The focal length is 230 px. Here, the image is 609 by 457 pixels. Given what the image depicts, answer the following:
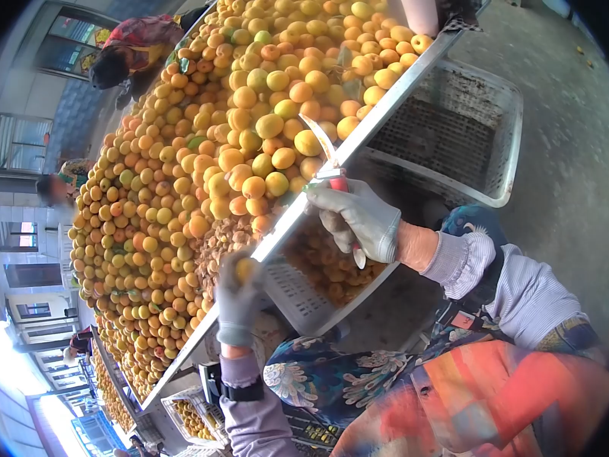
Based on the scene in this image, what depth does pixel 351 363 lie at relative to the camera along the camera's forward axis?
0.415 m

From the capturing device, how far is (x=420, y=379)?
9.42 inches

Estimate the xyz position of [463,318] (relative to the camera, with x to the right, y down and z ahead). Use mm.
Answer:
(195, 108, 221)

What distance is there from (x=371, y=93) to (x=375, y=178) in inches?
18.27

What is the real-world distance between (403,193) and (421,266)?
60.3 cm

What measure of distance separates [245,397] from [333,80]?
21.26 inches

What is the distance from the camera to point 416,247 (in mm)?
228

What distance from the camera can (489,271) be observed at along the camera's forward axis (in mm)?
196

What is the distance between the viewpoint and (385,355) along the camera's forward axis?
45.1cm

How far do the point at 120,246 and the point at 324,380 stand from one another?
24.55 inches

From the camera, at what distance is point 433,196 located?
0.694 m

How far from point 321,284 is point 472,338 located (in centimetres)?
56.1

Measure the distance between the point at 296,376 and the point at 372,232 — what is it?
319 millimetres

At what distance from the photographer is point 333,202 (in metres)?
0.244

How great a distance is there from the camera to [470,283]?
202 mm

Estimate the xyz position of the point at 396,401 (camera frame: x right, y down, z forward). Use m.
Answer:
(0.125, 0.229, 0.230)

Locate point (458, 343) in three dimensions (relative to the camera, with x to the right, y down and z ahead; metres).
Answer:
(0.263, 0.190, 0.297)

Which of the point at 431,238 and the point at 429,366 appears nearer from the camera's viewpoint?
the point at 431,238

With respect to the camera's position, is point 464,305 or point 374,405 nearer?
point 464,305

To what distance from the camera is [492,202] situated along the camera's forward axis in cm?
37.5
